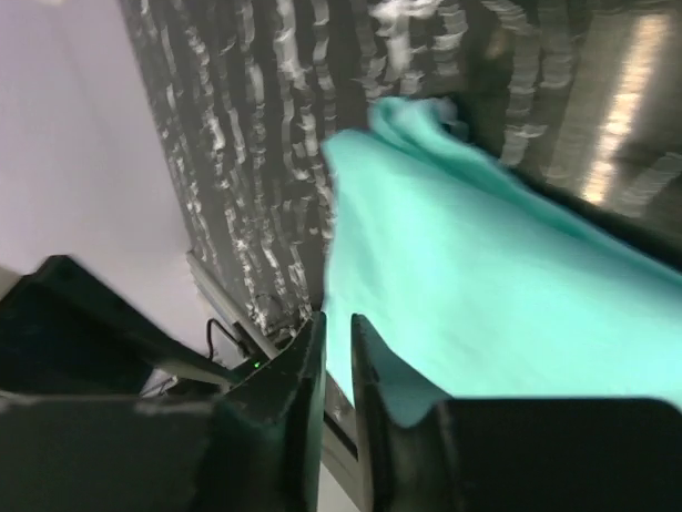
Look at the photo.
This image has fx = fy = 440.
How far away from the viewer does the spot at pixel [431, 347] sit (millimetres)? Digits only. 235
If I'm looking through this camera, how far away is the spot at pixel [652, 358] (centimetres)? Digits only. 14.6
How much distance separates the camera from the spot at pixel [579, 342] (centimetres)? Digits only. 16.5
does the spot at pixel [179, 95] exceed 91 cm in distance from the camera no
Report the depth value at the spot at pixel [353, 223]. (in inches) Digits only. 10.2
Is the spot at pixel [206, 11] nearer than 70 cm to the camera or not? yes
